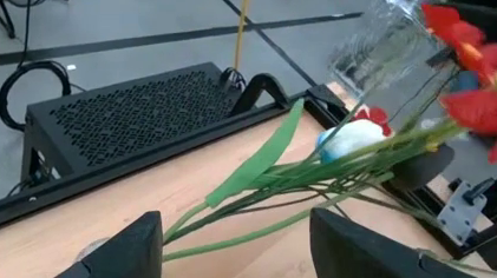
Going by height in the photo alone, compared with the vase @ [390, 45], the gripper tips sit lower.
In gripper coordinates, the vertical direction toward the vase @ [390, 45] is up.
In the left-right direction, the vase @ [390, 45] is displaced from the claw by 14.6 cm right.
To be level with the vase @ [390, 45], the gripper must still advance 22.5 cm.
